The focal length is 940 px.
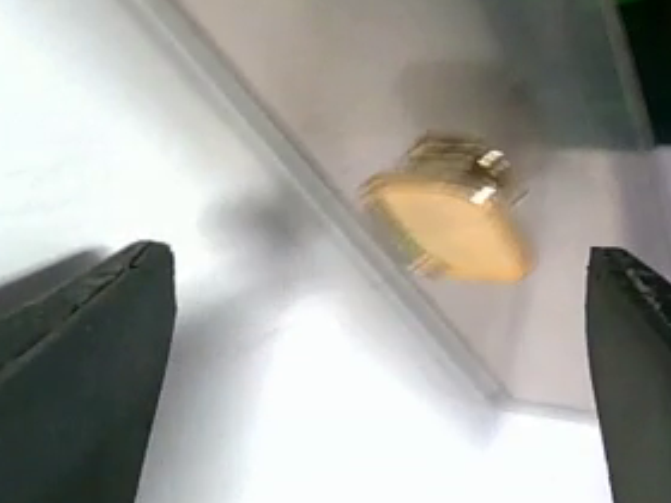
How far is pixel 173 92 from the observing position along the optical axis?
0.170m

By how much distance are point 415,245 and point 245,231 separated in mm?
35

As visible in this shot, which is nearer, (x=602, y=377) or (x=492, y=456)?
(x=602, y=377)

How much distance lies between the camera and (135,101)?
16.1cm

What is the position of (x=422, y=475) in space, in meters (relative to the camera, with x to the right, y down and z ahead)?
(0.026, 0.065, 0.281)

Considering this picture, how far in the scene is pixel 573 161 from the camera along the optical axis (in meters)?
0.414

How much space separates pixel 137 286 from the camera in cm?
13.5

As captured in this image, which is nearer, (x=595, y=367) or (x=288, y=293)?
(x=595, y=367)

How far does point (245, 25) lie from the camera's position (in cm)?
18.8

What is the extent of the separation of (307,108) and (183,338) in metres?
0.062

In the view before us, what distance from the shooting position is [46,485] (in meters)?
0.105

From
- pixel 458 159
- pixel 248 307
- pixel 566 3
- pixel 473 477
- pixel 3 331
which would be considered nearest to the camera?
pixel 3 331

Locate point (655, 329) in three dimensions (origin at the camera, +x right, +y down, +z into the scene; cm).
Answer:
(3.6, 0.9, 10.4)

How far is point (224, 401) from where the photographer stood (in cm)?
19.0

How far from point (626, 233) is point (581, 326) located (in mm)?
101

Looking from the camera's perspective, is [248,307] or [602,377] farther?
[248,307]

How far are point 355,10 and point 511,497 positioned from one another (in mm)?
206

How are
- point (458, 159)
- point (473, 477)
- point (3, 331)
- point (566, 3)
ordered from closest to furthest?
1. point (3, 331)
2. point (458, 159)
3. point (566, 3)
4. point (473, 477)

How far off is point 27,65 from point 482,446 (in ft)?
0.751

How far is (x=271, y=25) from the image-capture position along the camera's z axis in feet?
0.642

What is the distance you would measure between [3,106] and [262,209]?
70 mm

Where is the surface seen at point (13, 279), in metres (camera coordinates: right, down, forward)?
(-0.046, 0.004, 0.141)

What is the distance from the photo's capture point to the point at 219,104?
0.598 feet
